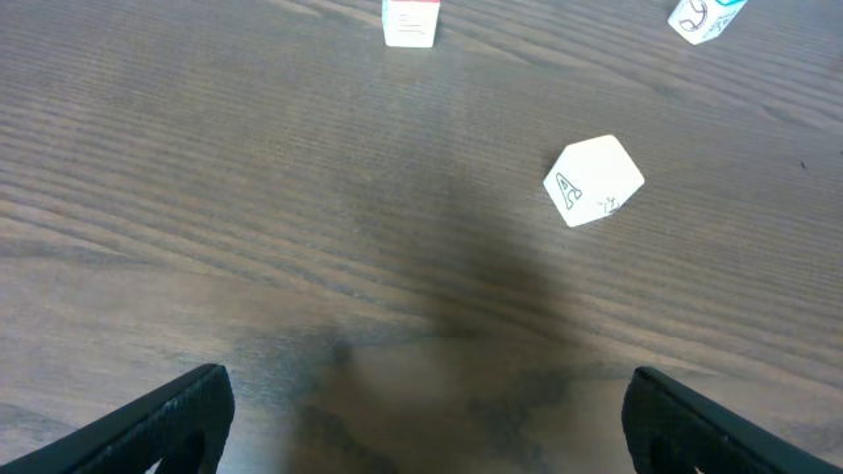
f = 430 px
**What forward advance puts the fingertips level with the cube at (408, 32)?
A. 35.6 cm
B. 21.4 cm**
B

**What forward advance puts the fingertips level with the block at (596, 178)?
A. 11.8 cm
B. 20.2 cm**
A

**For alignment with the block at (596, 178), is a rightward move of the end effector required?
A. No
B. Yes**
B

**What's the tool-frame vertical offset between the gripper's line and the block at (596, 178)?**
1.0 cm up

**Gripper needs to face the cube at (408, 32). What's the shift across and up/down?
A. 0.9 cm to the left and 7.0 cm up
B. 0.9 cm to the left and 7.0 cm down**
A

